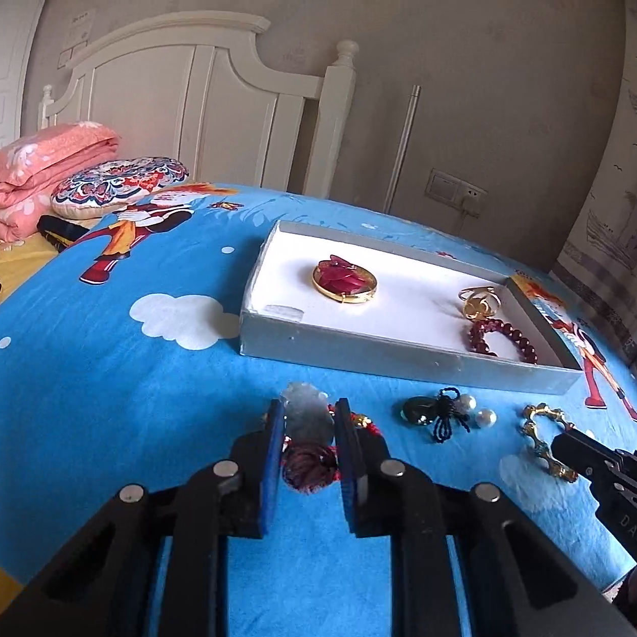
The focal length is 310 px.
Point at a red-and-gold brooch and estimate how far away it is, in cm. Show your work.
Pixel: (344, 280)
Edge pixels: (314, 268), (374, 295)
Size in the image = √((374 − 314)² + (295 − 268)²) = 66 px
Physical size ≈ 5.6 cm
Depth = focal length × physical size ÷ size in the image = 310 × 5.6 ÷ 66 = 26.3 cm
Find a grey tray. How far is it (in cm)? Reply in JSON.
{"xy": [392, 357], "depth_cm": 18.9}
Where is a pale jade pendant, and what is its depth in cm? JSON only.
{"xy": [306, 415], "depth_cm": 12.0}
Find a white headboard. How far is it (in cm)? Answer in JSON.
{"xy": [190, 96], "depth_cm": 73.2}
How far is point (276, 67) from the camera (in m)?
0.674
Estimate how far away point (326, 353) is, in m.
0.189
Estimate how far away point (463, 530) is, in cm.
6.1
